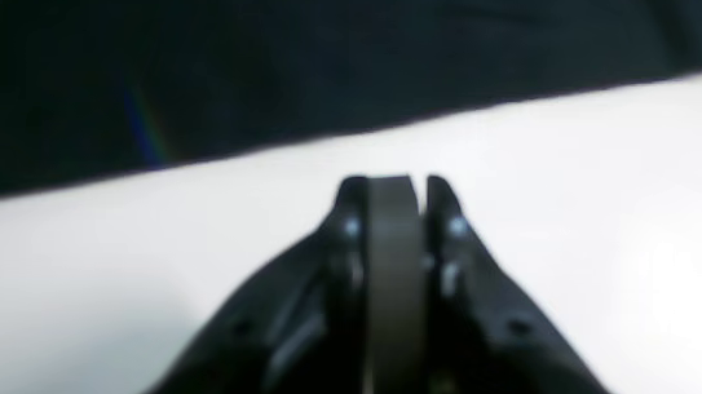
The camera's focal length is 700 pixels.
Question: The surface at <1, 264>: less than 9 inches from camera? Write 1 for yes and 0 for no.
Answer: 1

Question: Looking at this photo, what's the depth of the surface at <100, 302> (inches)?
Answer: Its depth is about 6.8 inches.

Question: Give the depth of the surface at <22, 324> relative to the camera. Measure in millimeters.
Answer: It's 171 millimeters away.

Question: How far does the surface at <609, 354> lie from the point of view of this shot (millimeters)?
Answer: Around 165 millimeters.

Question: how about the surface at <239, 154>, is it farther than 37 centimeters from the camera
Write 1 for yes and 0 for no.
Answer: 0

